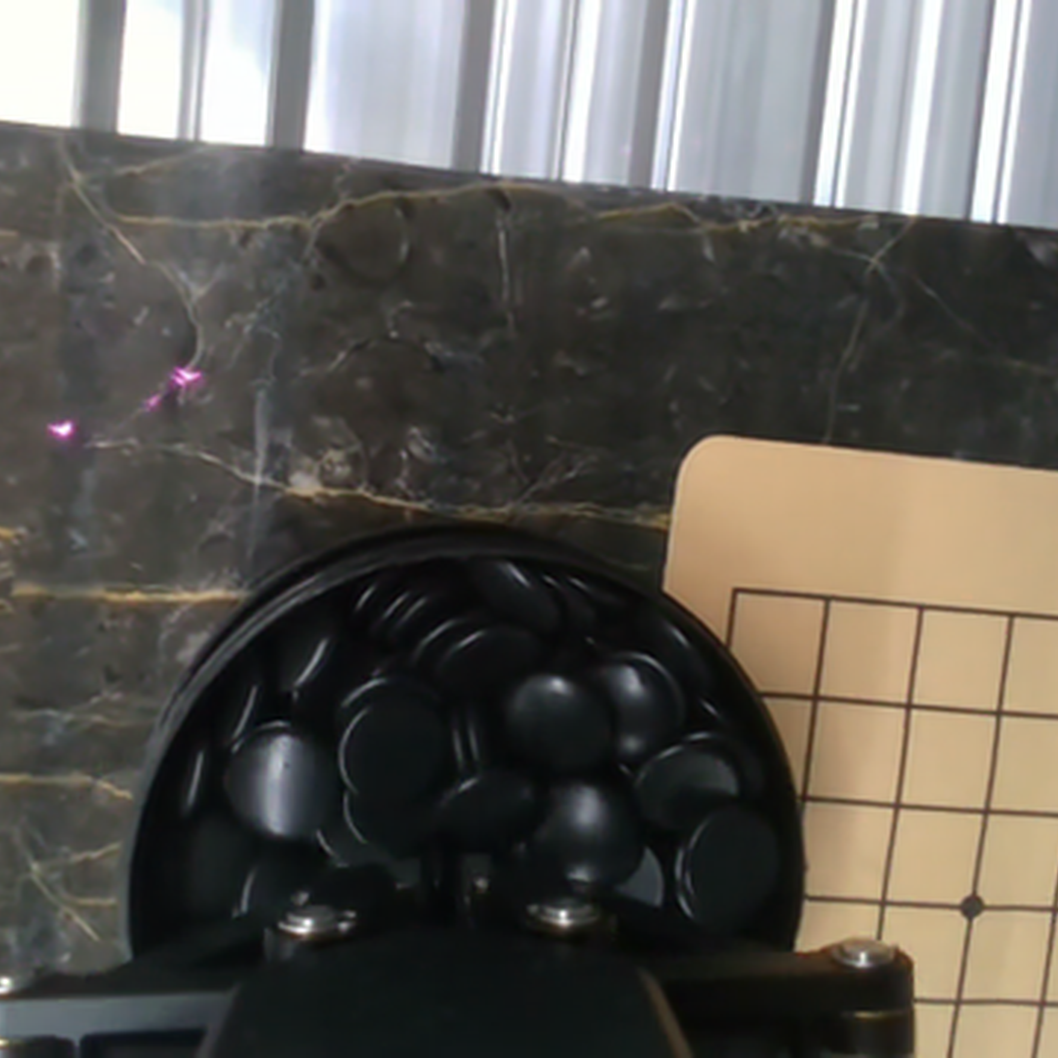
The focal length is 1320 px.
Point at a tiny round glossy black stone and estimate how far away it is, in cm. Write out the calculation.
Pixel: (283, 777)
Opposite edges: (232, 758), (332, 808)
Size in the image = sqrt((332 - 232)**2 + (808 - 758)**2) = 112 px
Real size ~ 2.1 cm
Distance = focal length * real size / size in the image = 1320 * 2.1 / 112 = 24.8 cm
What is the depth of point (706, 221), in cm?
29.9
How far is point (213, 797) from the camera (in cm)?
25.0
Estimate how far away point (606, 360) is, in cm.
29.8
